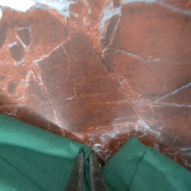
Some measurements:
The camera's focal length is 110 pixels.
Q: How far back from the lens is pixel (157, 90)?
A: 8.6 cm
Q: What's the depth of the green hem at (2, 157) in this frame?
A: 8.7 cm
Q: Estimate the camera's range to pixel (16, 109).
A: 8.2 cm
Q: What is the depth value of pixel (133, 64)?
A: 8.0 cm
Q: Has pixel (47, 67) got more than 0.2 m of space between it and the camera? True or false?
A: false
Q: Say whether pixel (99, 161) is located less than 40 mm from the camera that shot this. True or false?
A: false
